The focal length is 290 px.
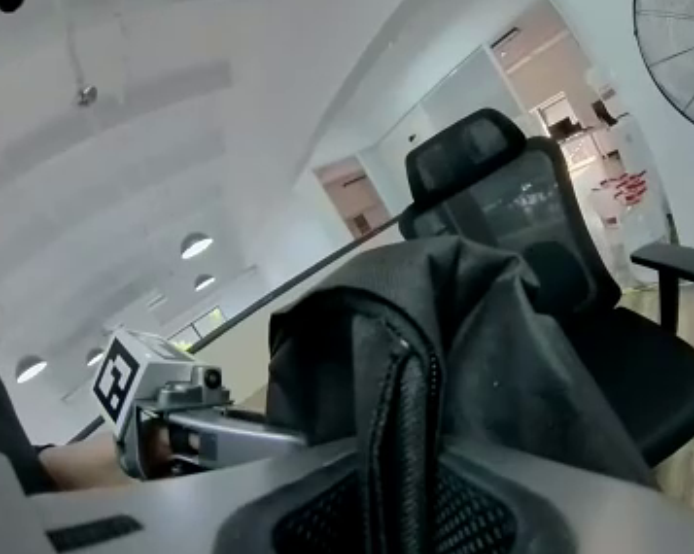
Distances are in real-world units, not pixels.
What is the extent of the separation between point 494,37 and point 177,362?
3913 mm

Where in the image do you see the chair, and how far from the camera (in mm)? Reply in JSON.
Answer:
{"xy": [623, 329], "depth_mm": 556}

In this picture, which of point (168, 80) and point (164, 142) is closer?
point (168, 80)

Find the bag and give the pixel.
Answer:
(467,329)

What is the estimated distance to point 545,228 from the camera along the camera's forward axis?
0.70 m

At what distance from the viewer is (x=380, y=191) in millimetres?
4738

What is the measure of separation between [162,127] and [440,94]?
345.2 cm

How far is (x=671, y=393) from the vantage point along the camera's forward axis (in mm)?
327

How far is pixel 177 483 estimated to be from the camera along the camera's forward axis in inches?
2.73

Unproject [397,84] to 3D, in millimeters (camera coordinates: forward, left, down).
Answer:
(3478, -580, -2579)

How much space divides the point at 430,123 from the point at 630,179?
2.96 m

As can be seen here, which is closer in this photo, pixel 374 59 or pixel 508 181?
pixel 508 181

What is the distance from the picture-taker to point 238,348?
43.45 inches

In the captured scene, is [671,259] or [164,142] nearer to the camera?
[671,259]

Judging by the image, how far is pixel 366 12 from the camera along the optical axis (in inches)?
61.61

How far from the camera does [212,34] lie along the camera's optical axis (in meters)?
2.31

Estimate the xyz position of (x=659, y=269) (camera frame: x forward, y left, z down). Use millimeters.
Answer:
(406, -655, -19)

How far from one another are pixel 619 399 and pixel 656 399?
0.260ft

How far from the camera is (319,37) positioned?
6.548 ft
